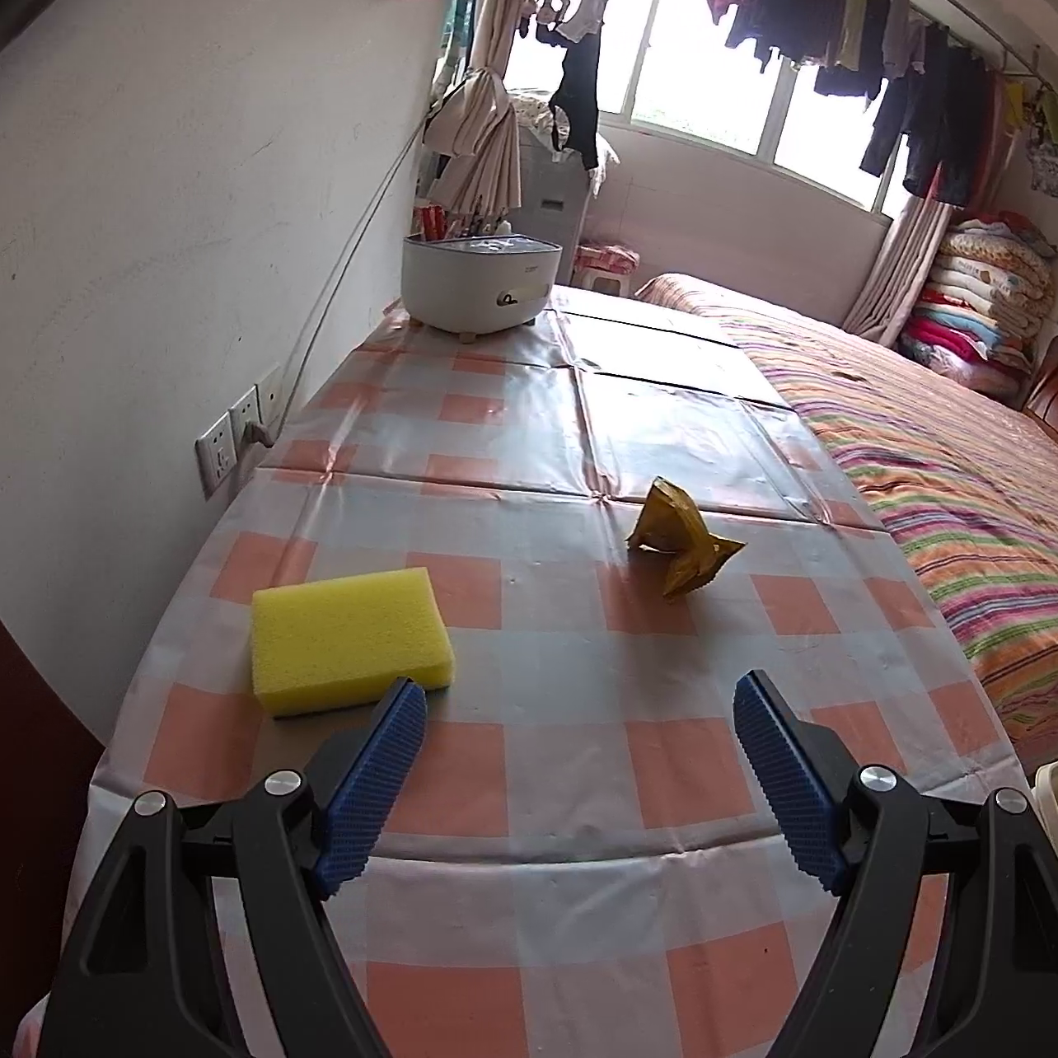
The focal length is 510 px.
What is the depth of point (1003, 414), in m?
1.40
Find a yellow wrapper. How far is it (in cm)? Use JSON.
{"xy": [669, 524], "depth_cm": 29.7}
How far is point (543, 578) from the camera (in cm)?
29.7
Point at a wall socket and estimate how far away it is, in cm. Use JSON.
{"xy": [216, 446], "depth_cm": 53.9}
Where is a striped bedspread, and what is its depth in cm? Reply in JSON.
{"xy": [930, 475], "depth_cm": 56.2}
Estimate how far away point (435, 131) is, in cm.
107.9
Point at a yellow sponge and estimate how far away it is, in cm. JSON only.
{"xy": [330, 643], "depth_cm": 19.7}
